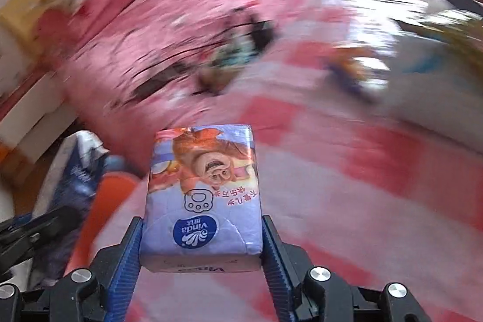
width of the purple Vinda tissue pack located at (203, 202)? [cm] 4.9 centimetres
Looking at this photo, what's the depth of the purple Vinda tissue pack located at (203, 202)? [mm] 112 millimetres
